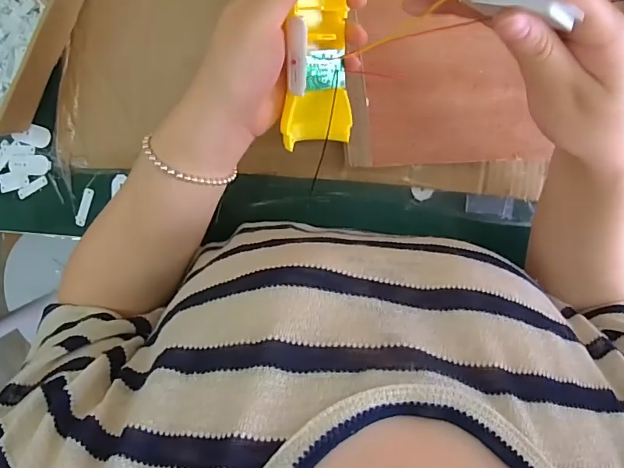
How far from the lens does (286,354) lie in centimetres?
21.7

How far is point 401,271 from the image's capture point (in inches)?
10.50

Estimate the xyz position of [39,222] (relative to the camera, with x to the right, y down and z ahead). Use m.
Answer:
(-0.271, -0.013, 0.423)

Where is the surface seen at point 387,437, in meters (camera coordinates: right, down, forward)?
(0.033, 0.085, 0.186)

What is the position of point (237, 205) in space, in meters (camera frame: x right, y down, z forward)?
(-0.067, -0.025, 0.424)

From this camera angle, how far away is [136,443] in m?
0.183

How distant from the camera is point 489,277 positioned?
265 mm

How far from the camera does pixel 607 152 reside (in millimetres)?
201

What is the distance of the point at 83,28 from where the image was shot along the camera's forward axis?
383 millimetres

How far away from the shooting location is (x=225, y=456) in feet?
0.586

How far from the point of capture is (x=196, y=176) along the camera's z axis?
288 mm

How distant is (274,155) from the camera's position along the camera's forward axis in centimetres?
41.5
